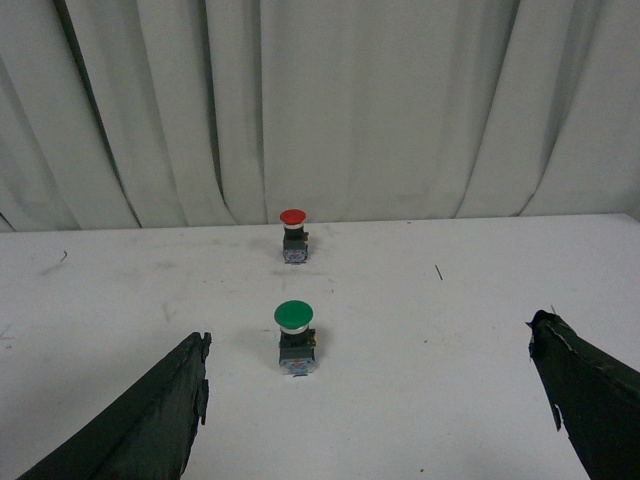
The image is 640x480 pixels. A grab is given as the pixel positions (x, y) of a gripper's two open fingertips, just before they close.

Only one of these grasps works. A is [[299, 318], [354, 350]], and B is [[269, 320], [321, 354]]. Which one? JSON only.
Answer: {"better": "B", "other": "slips"}

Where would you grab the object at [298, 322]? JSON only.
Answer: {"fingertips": [[266, 335], [324, 334]]}

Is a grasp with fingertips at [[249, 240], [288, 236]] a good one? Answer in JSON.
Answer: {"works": false, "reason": "finger_hits_object"}

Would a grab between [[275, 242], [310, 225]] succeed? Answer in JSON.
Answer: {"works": true}

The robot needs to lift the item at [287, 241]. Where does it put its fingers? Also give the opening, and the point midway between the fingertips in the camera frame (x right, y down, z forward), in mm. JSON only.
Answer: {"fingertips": [[275, 234], [313, 231]], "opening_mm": 57, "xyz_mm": [-40, -17, 592]}

